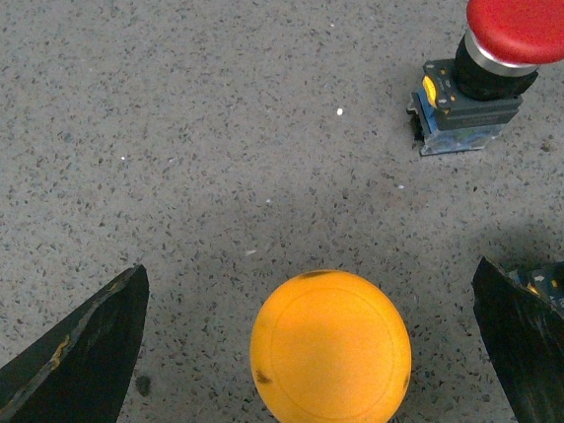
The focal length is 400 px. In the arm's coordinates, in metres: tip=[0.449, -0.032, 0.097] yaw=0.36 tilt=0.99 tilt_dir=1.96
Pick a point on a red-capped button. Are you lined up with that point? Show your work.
Red-capped button: pixel (526, 19)
Going straight down, the gripper lands at: (302, 274)
Offset right in the picture ≈ 0.079 m
Offset up in the picture ≈ 0.088 m
Picture right, in the arm's axes = (cos(yaw), sin(yaw)) = (cos(0.36), sin(0.36)) = (0.936, 0.352)
Picture up, in the arm's axes = (-sin(yaw), cos(yaw)) = (-0.352, 0.936)
Move = offset right × picture right + offset up × picture up = 0.079 × (0.936, 0.352) + 0.088 × (-0.352, 0.936) = (0.043, 0.110) m
Goal = tip + move = (0.449, -0.032) + (0.043, 0.110) = (0.492, 0.078) m
Length of the move = √(0.043² + 0.110²) = 0.118 m
Lined up (within 0.02 m)? 0.118 ≥ 0.02, so no
